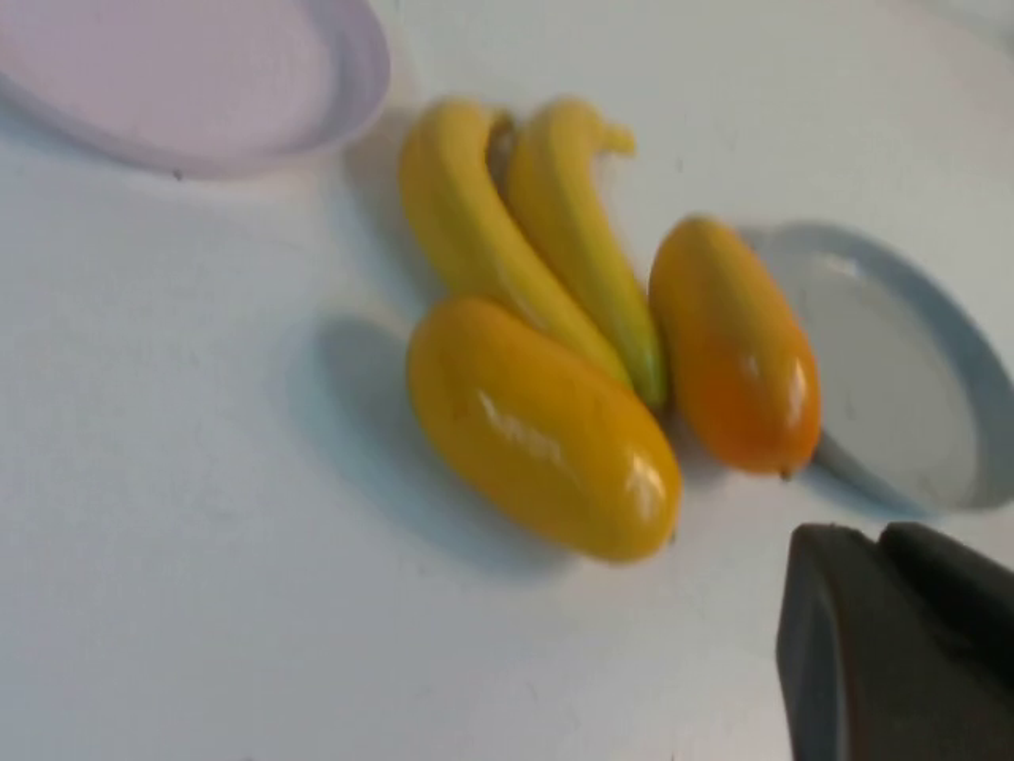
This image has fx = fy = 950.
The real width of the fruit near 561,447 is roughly 58mm.
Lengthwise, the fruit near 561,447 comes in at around 110mm.
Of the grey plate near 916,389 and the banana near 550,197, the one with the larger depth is the grey plate.
